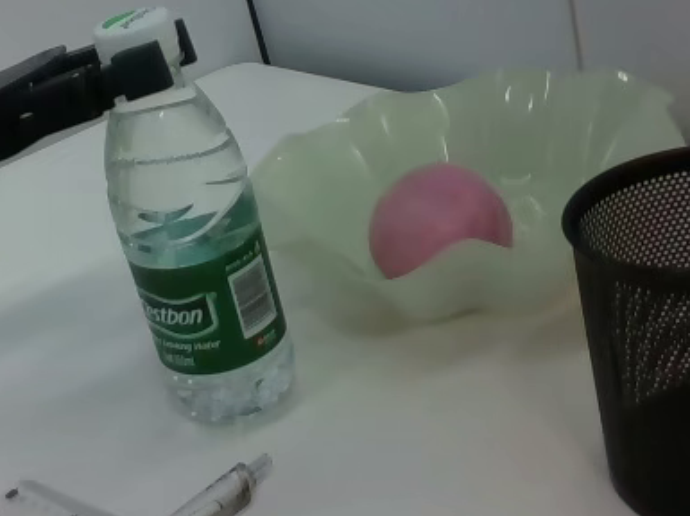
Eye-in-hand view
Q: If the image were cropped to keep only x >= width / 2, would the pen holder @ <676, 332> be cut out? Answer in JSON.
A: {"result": "no"}
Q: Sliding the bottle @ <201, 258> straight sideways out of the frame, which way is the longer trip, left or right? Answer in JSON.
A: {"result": "right"}
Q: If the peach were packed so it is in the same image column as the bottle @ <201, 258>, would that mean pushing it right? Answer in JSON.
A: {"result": "no"}
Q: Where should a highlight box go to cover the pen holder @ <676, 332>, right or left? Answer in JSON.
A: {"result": "right"}
